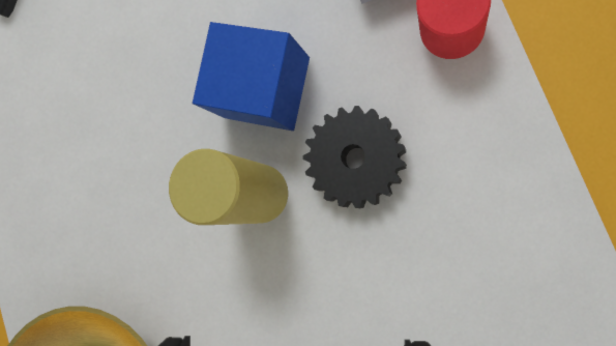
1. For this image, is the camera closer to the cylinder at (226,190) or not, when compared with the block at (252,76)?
Yep
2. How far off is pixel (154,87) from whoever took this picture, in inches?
I'd estimate 14.3 inches.
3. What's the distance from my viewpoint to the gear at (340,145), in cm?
It's roughly 31.0 centimeters from the lens.
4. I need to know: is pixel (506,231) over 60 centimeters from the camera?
Nope
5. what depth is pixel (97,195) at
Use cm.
That's 36.6 centimeters.
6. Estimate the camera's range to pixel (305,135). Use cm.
About 33.4 centimeters.
